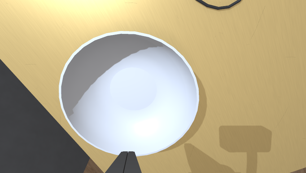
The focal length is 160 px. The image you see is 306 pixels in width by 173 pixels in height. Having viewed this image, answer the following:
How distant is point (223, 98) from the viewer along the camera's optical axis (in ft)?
0.90

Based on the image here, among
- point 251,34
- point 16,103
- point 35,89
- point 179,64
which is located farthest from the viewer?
point 16,103

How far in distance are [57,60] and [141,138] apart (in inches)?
7.23

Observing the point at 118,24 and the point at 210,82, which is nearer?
the point at 118,24

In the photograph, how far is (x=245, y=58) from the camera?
0.812ft

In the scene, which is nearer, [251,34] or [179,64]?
[179,64]

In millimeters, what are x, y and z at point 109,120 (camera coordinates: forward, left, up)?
(269, 74, -59)

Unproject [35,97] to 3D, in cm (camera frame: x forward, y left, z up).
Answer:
(26.7, 19.9, -1.8)

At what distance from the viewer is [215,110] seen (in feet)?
0.93

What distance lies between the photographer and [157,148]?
9.80 inches

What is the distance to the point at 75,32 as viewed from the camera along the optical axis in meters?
0.23

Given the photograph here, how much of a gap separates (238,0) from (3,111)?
74.3 centimetres

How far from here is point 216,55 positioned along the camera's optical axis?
0.24 m

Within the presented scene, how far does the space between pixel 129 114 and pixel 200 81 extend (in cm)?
13.4

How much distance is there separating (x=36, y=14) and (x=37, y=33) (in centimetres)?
2.6

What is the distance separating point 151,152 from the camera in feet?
0.81

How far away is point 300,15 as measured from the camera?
0.23m
